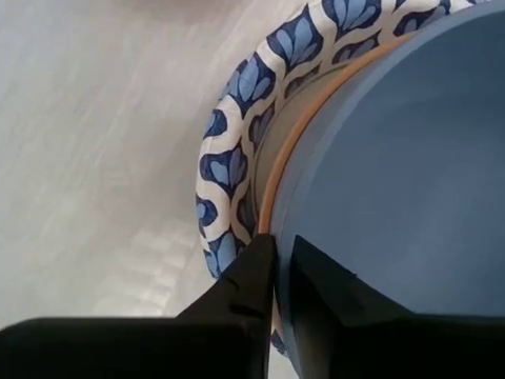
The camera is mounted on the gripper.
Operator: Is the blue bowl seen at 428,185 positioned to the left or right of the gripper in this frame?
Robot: right
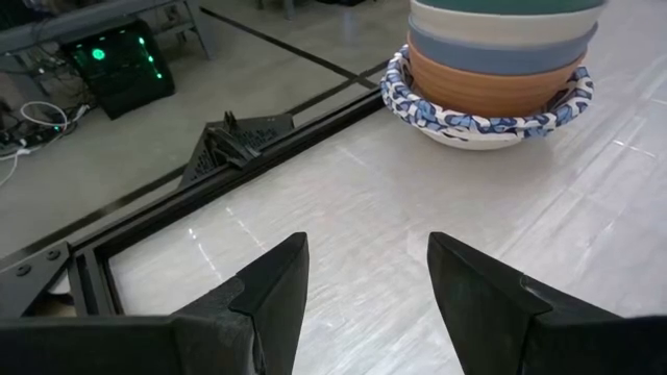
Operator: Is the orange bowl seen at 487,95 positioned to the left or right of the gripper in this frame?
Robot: right
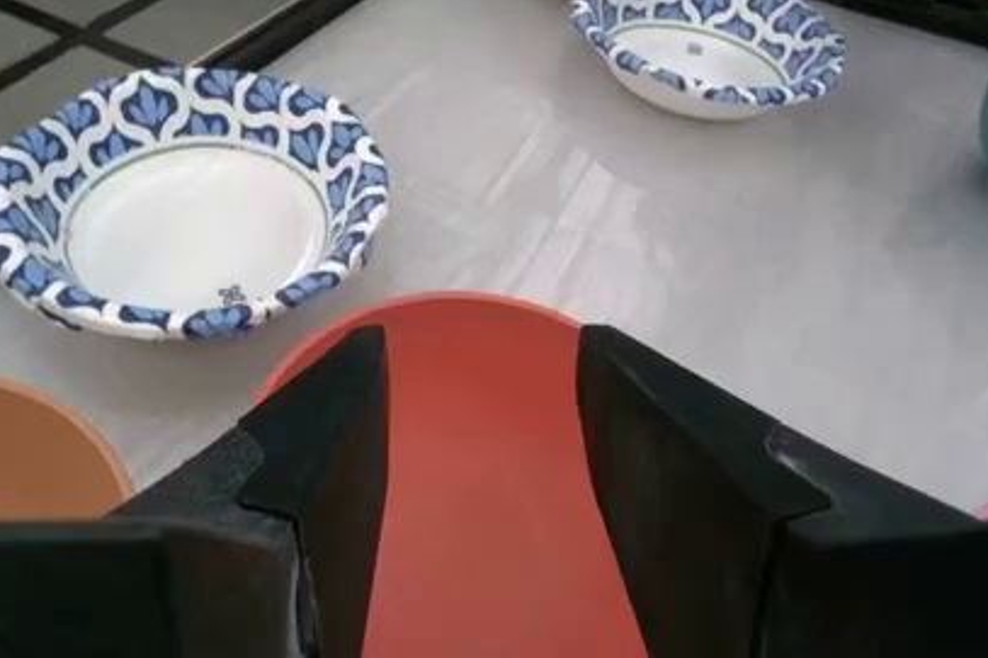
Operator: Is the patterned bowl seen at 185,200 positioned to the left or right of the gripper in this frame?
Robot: left
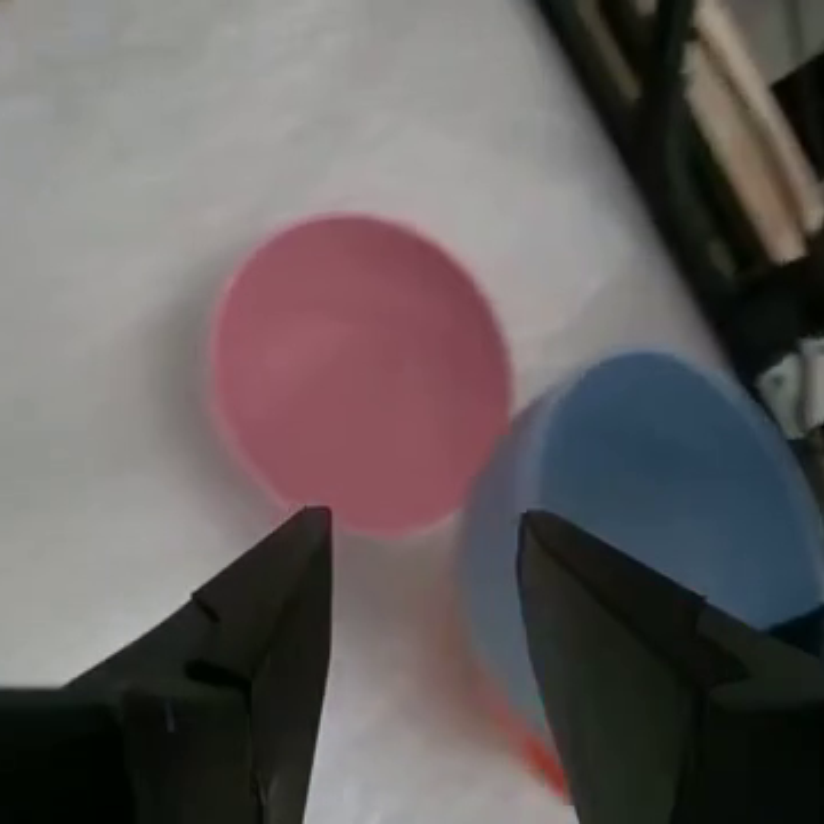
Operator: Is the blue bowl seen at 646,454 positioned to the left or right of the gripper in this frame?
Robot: right
